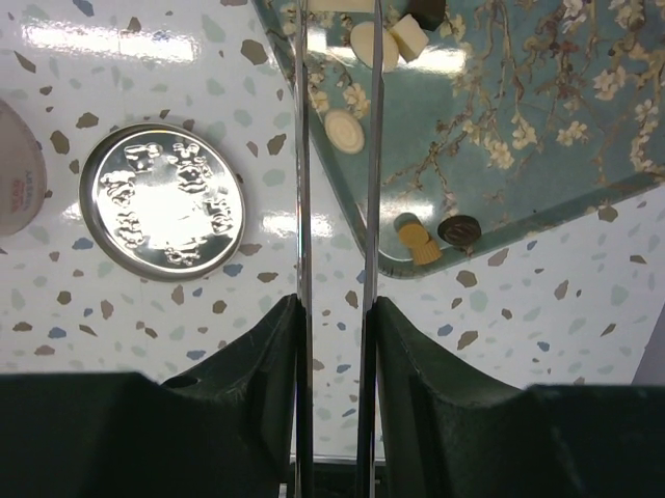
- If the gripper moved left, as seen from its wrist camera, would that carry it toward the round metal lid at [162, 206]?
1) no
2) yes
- 2)
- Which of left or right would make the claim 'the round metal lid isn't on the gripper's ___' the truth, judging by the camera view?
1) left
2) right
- 2)
